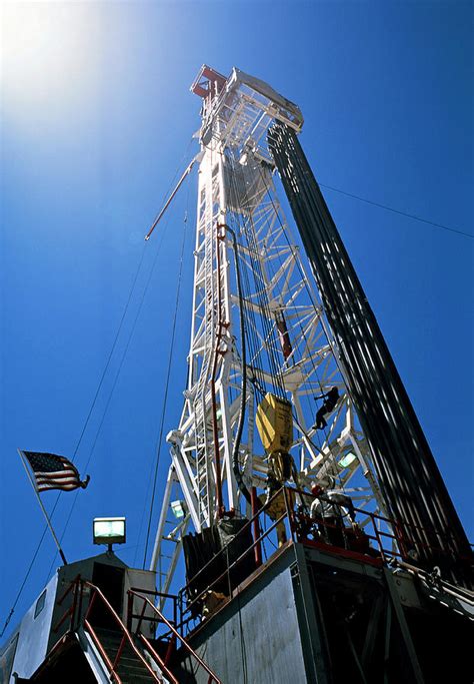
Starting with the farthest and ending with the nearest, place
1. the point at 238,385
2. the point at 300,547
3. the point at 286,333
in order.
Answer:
the point at 286,333, the point at 238,385, the point at 300,547

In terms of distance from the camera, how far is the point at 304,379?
21.0m

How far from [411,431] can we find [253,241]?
43.4 feet

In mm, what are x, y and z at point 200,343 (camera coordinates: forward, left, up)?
(20938, 1299, -71)

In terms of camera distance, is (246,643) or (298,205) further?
(298,205)

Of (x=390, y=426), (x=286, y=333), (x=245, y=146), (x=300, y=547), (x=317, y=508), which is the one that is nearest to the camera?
(x=300, y=547)

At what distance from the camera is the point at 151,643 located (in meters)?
11.8

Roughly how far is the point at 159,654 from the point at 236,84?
974 inches

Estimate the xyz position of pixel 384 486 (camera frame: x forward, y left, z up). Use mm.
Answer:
(13062, -3274, -3218)

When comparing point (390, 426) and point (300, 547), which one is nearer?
point (300, 547)

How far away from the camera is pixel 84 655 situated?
1124 cm

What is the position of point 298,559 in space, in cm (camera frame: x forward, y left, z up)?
(856, -89, -317)

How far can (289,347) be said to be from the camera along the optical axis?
22172 mm

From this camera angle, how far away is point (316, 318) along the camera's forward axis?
71.2 feet

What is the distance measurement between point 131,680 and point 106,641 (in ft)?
5.20

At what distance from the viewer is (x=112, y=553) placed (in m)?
13.8

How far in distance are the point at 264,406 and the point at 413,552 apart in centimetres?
549

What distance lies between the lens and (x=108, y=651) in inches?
404

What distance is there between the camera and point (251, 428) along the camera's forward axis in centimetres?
1661

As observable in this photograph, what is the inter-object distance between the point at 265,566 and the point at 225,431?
21.5ft

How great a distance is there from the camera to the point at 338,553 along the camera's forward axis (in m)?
9.14

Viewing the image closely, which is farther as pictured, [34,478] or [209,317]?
[209,317]

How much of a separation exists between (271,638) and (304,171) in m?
18.1
